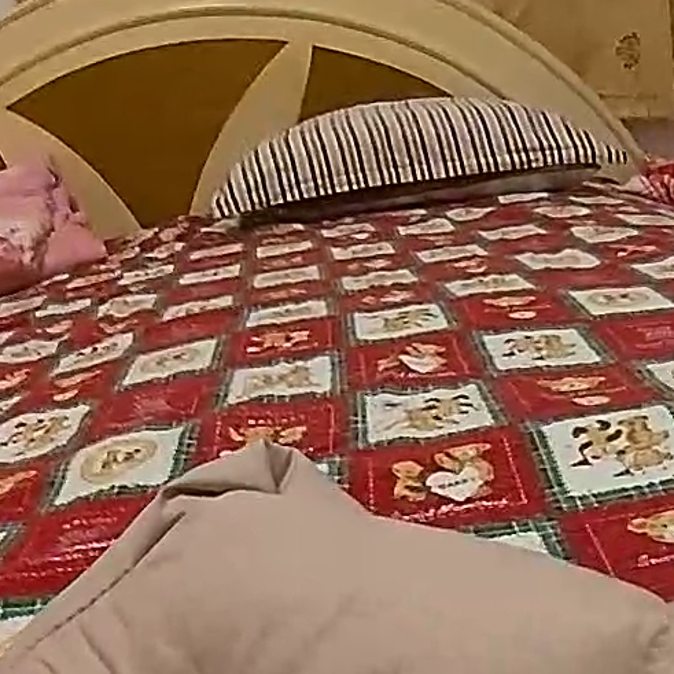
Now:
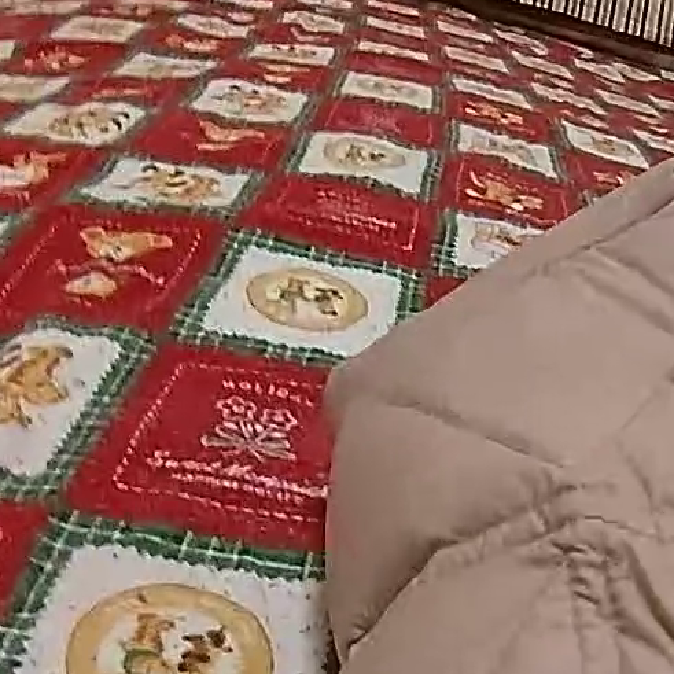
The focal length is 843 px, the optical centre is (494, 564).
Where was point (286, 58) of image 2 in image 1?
[84, 364]
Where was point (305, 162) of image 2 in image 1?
[62, 492]
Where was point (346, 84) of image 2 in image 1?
[130, 373]
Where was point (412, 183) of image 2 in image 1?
[161, 472]
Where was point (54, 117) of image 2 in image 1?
out of view
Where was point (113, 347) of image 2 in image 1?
out of view
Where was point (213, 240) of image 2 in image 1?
out of view
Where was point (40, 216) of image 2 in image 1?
out of view
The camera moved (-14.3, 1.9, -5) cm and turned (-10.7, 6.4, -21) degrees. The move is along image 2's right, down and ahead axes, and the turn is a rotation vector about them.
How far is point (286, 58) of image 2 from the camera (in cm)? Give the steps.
Match in image 1: (84, 364)
Lens distortion: too large to triangulate
Depth ≈ 63.3 cm
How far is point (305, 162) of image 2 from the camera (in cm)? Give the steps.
Match in image 1: (62, 492)
Lens distortion: too large to triangulate
Depth ≈ 44.2 cm
